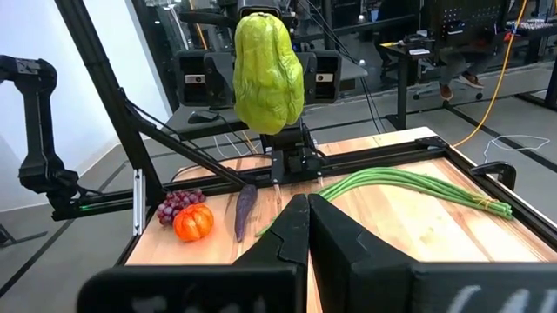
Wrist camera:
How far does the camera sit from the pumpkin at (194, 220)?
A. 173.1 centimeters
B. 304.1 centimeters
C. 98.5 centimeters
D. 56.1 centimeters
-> D. 56.1 centimeters
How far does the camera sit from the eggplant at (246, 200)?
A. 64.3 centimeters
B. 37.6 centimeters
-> A. 64.3 centimeters
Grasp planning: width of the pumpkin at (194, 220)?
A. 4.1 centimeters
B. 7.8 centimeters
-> B. 7.8 centimeters
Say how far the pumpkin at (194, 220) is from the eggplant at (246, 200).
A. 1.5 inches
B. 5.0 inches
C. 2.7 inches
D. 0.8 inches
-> B. 5.0 inches
